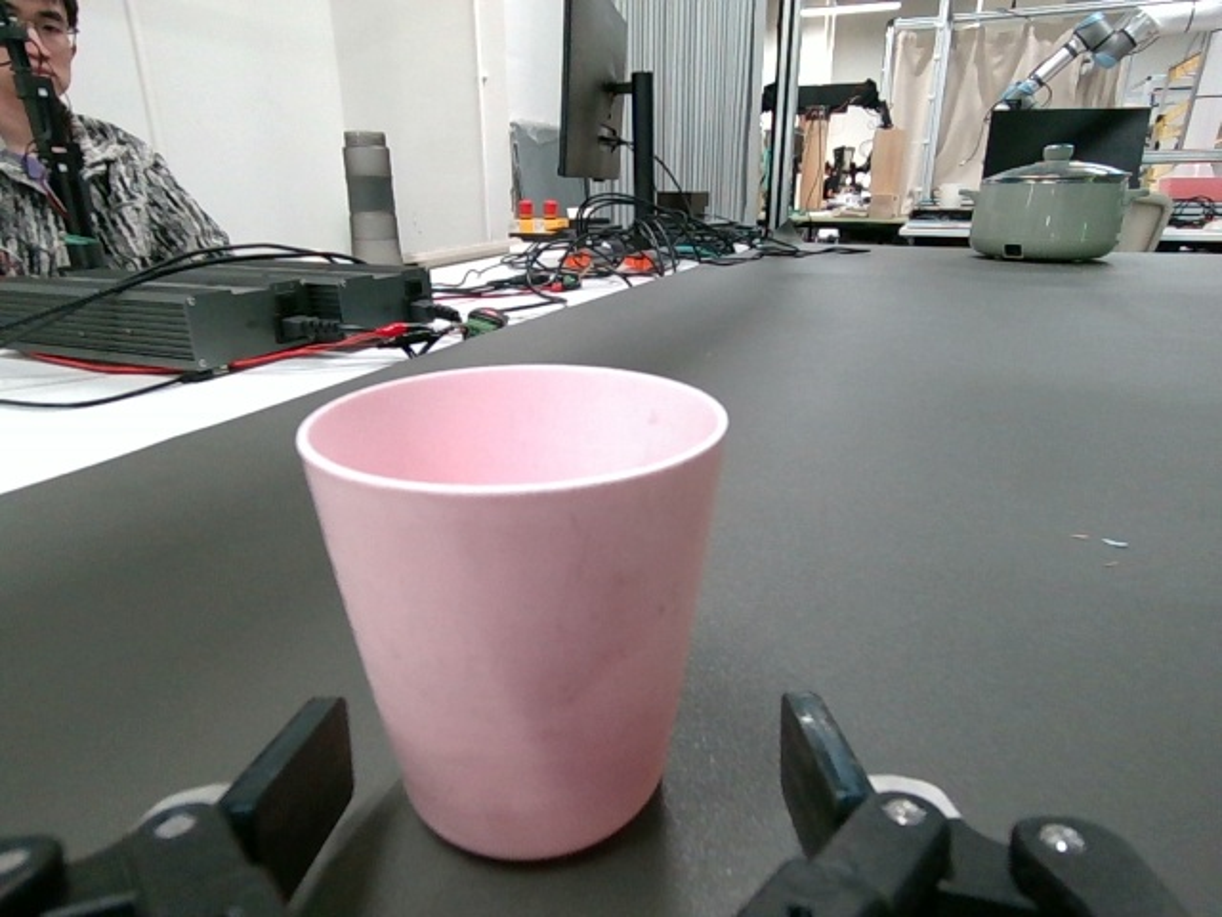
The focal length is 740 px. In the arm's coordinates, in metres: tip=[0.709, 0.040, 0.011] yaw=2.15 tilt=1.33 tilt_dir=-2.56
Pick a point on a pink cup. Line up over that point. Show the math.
Pink cup: pixel (516, 514)
Spot straight below the gripper: (571, 767)
Offset right in the image ≈ -0.002 m
Offset up in the image ≈ -0.039 m (as if seen from straight overhead; perspective puts the point's pixel above the landing spot)
Image right, in the arm's axes = (cos(yaw), sin(yaw)) = (cos(2.15), sin(2.15)) = (-0.547, 0.837)
Image up, in the arm's axes = (-sin(yaw), cos(yaw)) = (-0.837, -0.547)
Move = offset right * image right + offset up * image up = -0.002 * (-0.547, 0.837) + (-0.039) * (-0.837, -0.547) = (0.034, 0.020) m
New position = tip + move = (0.709, 0.040) + (0.034, 0.020) = (0.743, 0.060) m
Distance to move = sqrt(0.034^2 + 0.020^2) = 0.039 m
Lined up already (within 0.02 m)? 0.039 >= 0.02, so no
